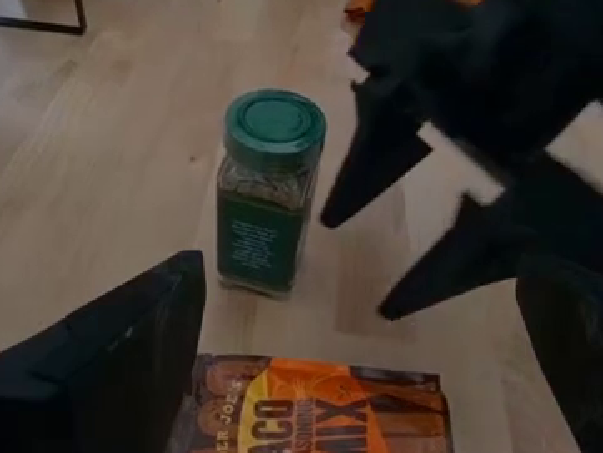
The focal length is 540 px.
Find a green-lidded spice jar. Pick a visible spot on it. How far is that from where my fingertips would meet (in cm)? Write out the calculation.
Where the fingertips would meet: pixel (365, 277), depth: about 11.0 cm
Green-lidded spice jar: pixel (275, 122), depth: about 22.7 cm
Forward = object depth - fingertip depth = 22.7 - 11.0 = 11.7 cm
Right of the fingertips: about -2.7 cm
Down from the fingertips: about -4.5 cm
Total distance = sqrt(forward^2 + right^2 + down^2) = sqrt(11.7^2 + (-2.7)^2 + (-4.5)^2) = 12.8 cm
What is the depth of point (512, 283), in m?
0.322
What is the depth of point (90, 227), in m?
0.315
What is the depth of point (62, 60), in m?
0.428
